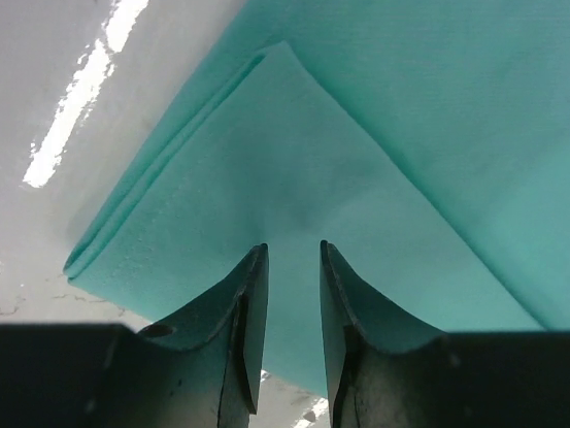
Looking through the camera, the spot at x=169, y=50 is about 12.3 centimetres away.
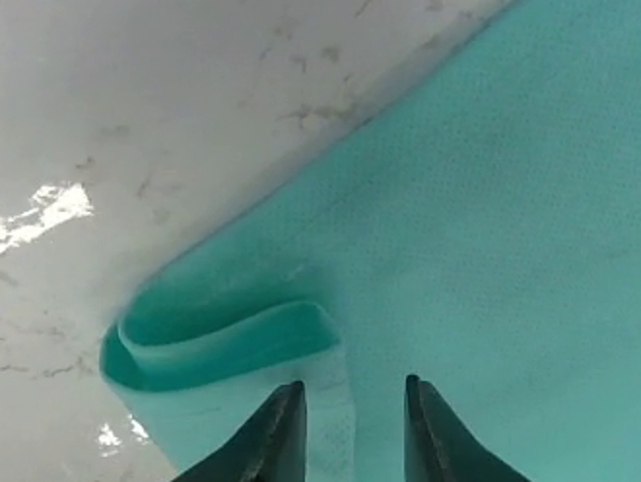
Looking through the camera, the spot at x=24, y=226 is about 14.7 centimetres away.
